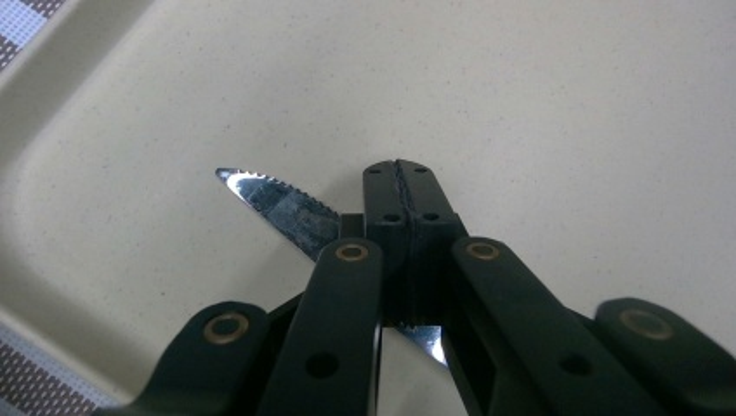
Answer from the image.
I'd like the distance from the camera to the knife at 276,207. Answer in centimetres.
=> 10.9 centimetres
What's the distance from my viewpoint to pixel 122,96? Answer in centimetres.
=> 10.8 centimetres
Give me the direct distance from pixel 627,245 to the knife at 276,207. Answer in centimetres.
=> 10.8 centimetres
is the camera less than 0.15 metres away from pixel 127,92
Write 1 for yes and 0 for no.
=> 1
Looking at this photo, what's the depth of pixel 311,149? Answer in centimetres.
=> 11.2 centimetres
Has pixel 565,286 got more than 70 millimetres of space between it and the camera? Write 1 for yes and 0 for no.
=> 1
